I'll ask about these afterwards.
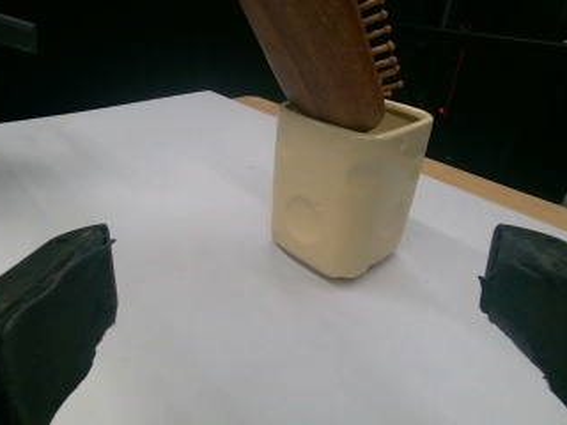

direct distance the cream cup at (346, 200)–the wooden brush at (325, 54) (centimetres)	8.5
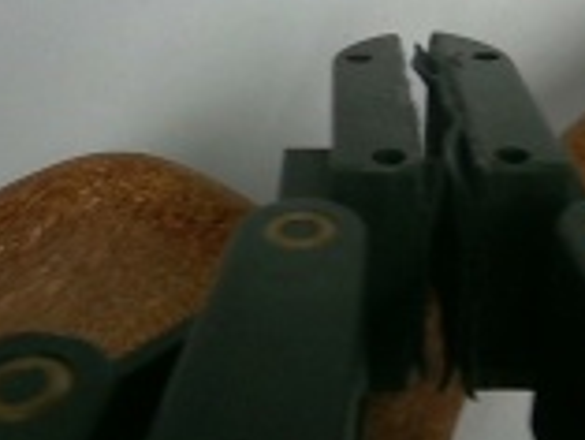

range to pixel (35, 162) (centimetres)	12.5
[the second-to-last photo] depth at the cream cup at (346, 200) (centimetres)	23.3
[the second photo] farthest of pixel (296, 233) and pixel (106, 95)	pixel (106, 95)
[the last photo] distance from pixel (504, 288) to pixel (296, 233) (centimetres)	2.1
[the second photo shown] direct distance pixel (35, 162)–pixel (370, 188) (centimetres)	6.6
